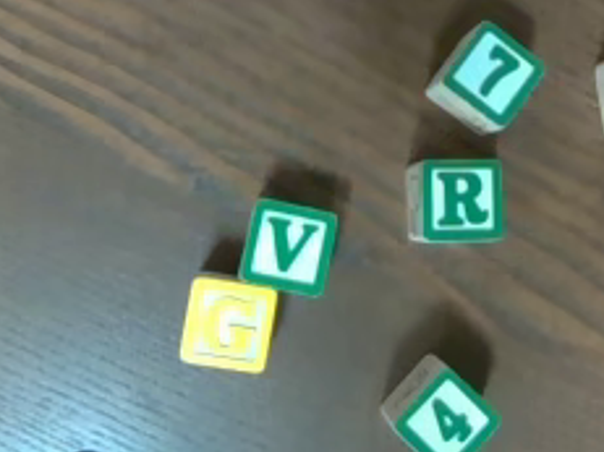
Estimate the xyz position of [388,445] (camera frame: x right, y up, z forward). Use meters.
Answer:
(0.035, -0.087, 0.337)

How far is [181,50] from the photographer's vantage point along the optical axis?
1.087 feet

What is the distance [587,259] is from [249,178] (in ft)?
0.462

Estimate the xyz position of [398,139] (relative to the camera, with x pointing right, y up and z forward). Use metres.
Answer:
(0.039, 0.034, 0.336)

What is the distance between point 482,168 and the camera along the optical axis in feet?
1.010

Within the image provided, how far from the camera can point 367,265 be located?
336mm

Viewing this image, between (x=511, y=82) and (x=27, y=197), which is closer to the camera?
(x=511, y=82)

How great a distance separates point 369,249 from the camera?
33.6 cm

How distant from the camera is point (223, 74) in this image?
33.2cm

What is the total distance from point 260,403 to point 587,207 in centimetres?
15.3

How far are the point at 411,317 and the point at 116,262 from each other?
117 mm

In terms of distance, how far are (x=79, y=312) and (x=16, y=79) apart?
91 millimetres

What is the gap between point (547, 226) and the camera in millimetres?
340

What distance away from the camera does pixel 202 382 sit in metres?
0.333

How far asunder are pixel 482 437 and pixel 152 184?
0.156 m

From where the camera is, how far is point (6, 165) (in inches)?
12.91

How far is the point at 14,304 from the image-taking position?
0.329 m

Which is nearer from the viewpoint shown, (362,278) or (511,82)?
(511,82)

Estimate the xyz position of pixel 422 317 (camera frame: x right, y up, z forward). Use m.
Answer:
(0.048, -0.036, 0.338)

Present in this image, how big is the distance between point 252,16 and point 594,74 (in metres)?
0.141
